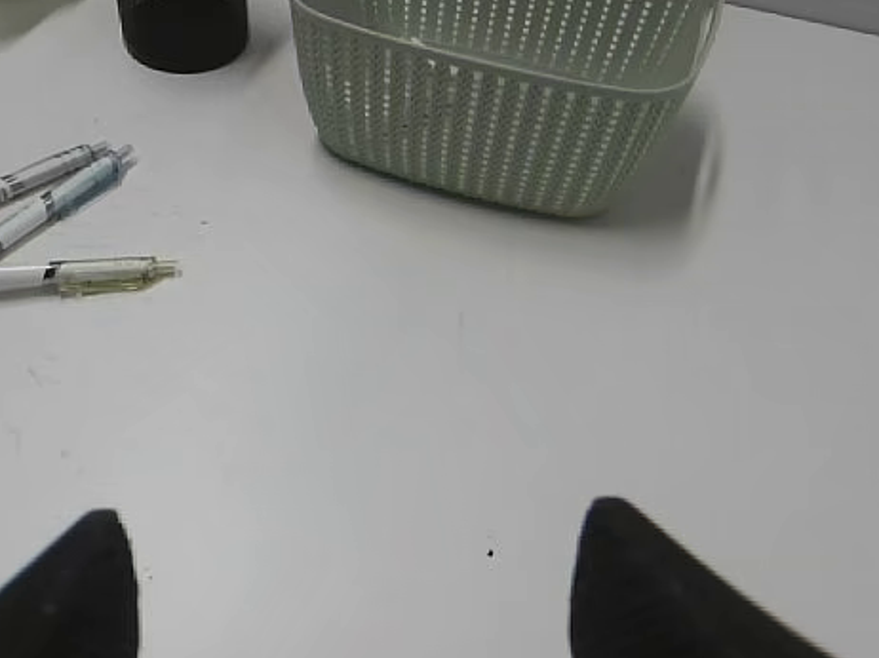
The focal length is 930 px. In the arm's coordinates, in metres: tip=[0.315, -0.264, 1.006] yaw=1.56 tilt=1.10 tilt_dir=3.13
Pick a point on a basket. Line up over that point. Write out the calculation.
Basket: pixel (510, 84)
Going straight down, the gripper lands: below the picture
Error right in the picture ≈ 0.075 m
Error up in the picture ≈ 0.319 m
Picture right, in the arm's axes = (cos(yaw), sin(yaw)) = (cos(1.56), sin(1.56)) = (0.011, 1.000)
Picture up, in the arm's axes = (-sin(yaw), cos(yaw)) = (-1.000, 0.011)
Move = error right · picture right + error up · picture up = 0.075 · (0.011, 1.000) + 0.319 · (-1.000, 0.011) = (-0.318, 0.079) m
New position = tip + move = (0.315, -0.264) + (-0.318, 0.079) = (-0.003, -0.185) m
Length of the move = √((-0.318)² + 0.079²) = 0.328 m
Lined up before moving (within 0.02 m)? 0.328 ≥ 0.02, so no
